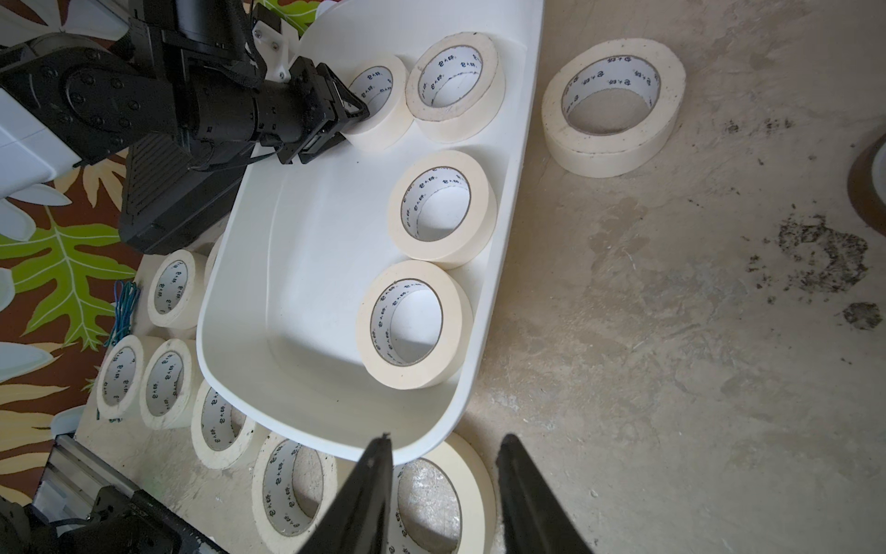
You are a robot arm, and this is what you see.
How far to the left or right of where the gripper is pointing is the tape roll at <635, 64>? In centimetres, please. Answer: 17.9 centimetres right
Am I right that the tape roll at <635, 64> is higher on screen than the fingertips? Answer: yes
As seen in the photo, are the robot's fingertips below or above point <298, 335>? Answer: below
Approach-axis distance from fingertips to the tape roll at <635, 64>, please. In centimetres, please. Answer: 28.1 centimetres
